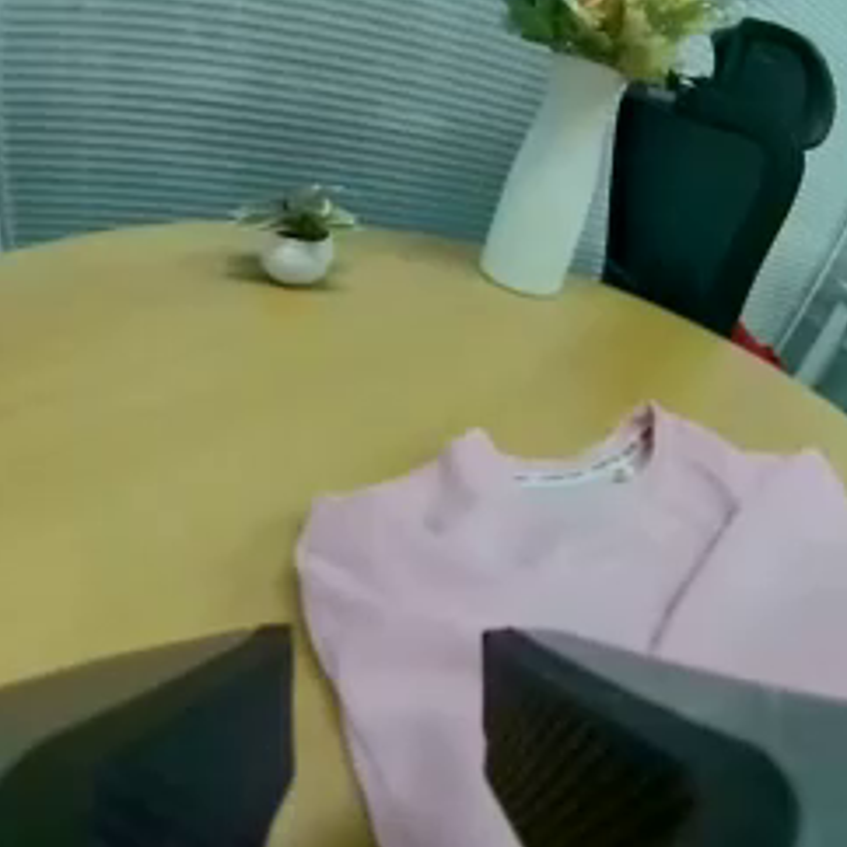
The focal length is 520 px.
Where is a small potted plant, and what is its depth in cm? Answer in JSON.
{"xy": [306, 218], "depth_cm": 39.7}
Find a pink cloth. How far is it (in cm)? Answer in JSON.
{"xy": [684, 547], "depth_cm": 26.2}
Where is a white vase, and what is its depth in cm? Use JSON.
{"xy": [537, 225], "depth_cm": 50.3}
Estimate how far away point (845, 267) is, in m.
1.41
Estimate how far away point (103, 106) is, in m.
0.74
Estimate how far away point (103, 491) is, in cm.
21.8
